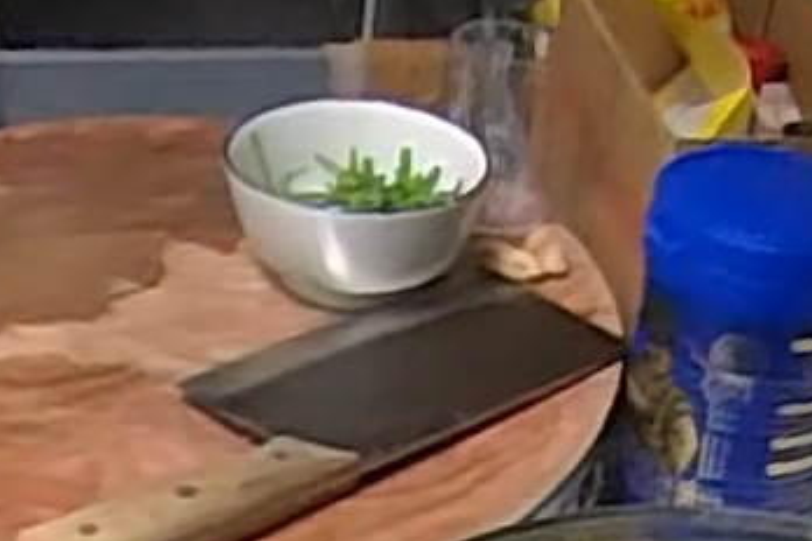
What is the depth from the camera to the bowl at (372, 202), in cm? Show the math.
Edges: (223, 175), (487, 175)
True size across the line of sight ≈ 12.8 cm
Apparent size = 487 - 223 = 264 px
Focal length ≈ 1720 px
Distance = focal length * true size / apparent size = 1720 * 12.8 / 264 = 83.4 cm
